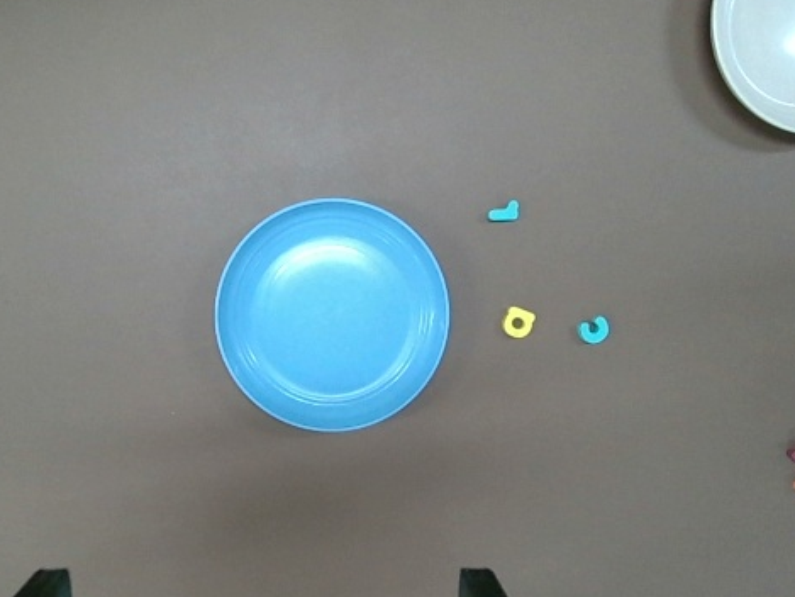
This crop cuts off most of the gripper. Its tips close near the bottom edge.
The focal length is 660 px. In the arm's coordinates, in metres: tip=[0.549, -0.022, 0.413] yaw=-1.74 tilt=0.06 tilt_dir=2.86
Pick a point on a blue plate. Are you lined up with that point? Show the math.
Blue plate: at (331, 318)
Spot straight below the gripper: (300, 337)
Offset right in the image ≈ 0.028 m
Offset up in the image ≈ 0.016 m
Image right, in the arm's axes = (cos(yaw), sin(yaw)) = (cos(-1.74), sin(-1.74)) = (-0.168, -0.986)
Image up, in the arm's axes = (-sin(yaw), cos(yaw)) = (0.986, -0.168)
Move = offset right × image right + offset up × image up = 0.028 × (-0.168, -0.986) + 0.016 × (0.986, -0.168) = (0.011, -0.030) m
New position = tip + move = (0.549, -0.022) + (0.011, -0.030) = (0.560, -0.052) m
Length of the move = √(0.011² + (-0.030)²) = 0.032 m
Lined up (within 0.02 m)? 0.032 ≥ 0.02, so no
